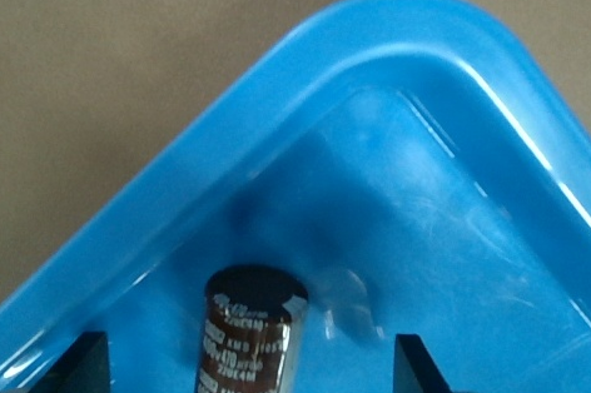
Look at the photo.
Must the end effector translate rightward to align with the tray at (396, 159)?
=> yes
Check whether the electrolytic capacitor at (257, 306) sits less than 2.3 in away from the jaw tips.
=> yes
